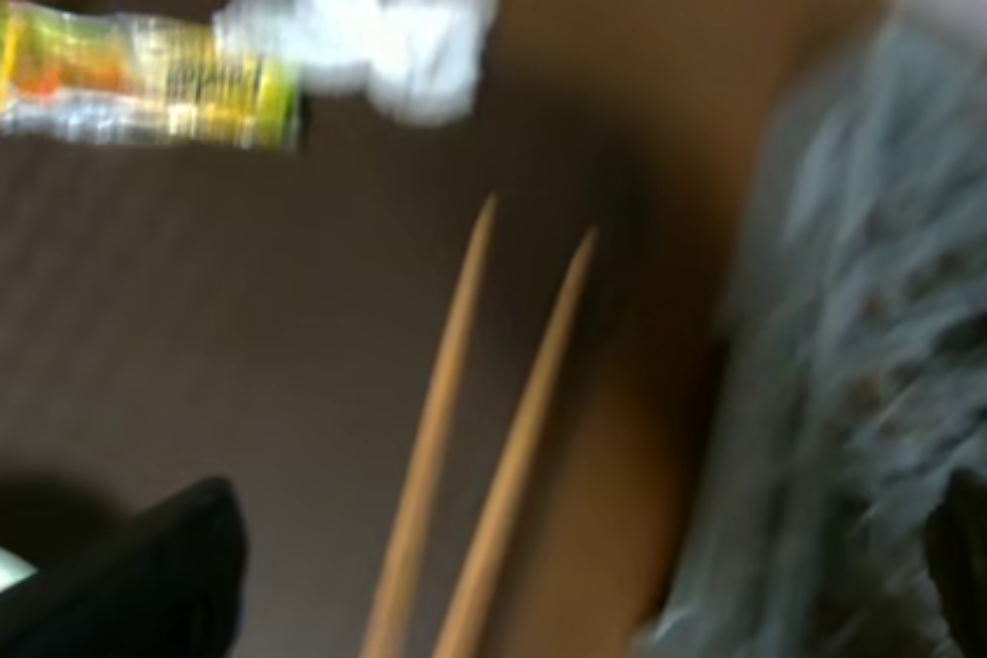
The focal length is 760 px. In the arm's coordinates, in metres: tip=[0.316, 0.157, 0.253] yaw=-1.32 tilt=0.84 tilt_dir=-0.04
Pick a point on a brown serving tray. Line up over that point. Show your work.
Brown serving tray: at (138, 320)
Where the gripper would land: (397, 549)
Offset right in the image ≈ -0.115 m
Offset up in the image ≈ 0.089 m
Image right, in the arm's axes = (cos(yaw), sin(yaw)) = (cos(-1.32), sin(-1.32)) = (0.248, -0.969)
Image up, in the arm's axes = (-sin(yaw), cos(yaw)) = (0.969, 0.248)
Move = offset right × image right + offset up × image up = -0.115 × (0.248, -0.969) + 0.089 × (0.969, 0.248) = (0.058, 0.134) m
Goal = tip + move = (0.316, 0.157) + (0.058, 0.134) = (0.374, 0.291) m
Length of the move = √(0.058² + 0.134²) = 0.146 m
Lined up to begin with (within 0.02 m)? 0.146 ≥ 0.02, so no
